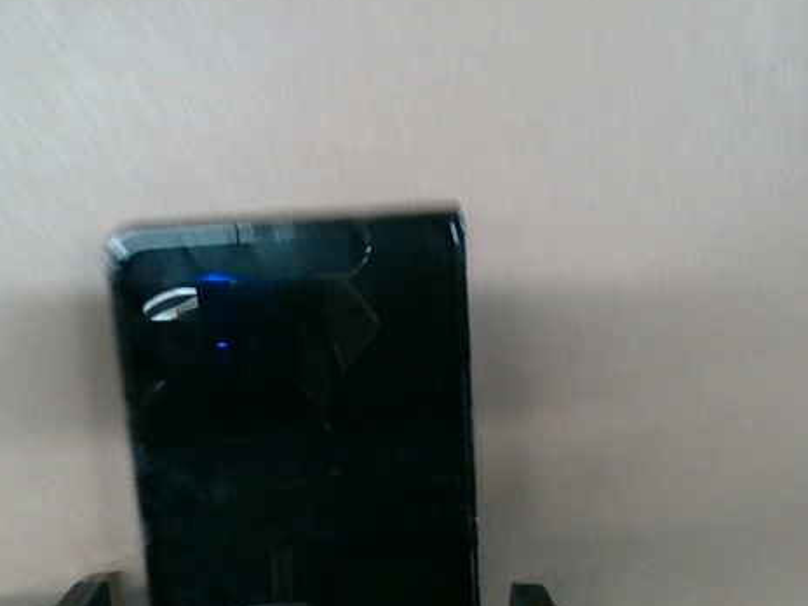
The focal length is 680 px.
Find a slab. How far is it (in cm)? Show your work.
Location: (296, 441)
Edges: (138, 497), (476, 480)
Size in pixels = sqrt((476 - 138)**2 + (497 - 480)**2) = 338 px
Physical size ~ 7.4 cm
Depth = focal length * physical size / size in pixels = 680 * 7.4 / 338 = 14.9 cm
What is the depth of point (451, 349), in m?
0.147
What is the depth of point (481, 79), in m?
0.140
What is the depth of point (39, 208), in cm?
13.2
